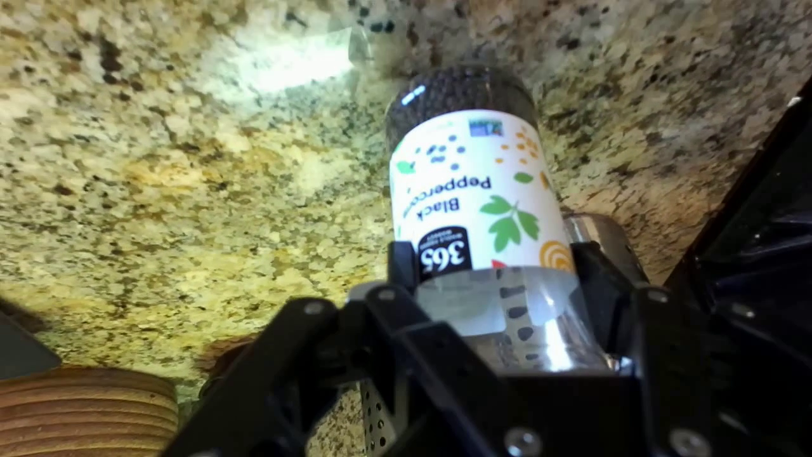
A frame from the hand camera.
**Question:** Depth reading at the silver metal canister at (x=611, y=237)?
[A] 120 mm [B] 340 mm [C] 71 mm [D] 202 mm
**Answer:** [B]

